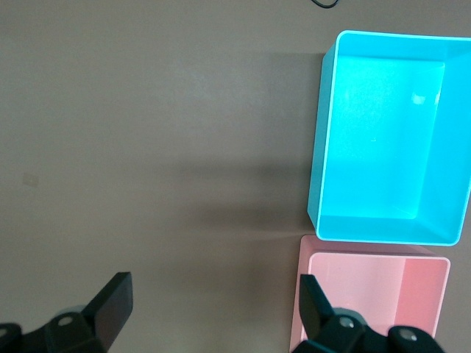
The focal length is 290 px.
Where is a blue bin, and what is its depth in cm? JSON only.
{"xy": [391, 176], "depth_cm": 54.6}
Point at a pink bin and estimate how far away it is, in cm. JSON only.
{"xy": [391, 283], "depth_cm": 58.7}
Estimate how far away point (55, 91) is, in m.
0.52
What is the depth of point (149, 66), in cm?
50.8
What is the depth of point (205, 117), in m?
0.53
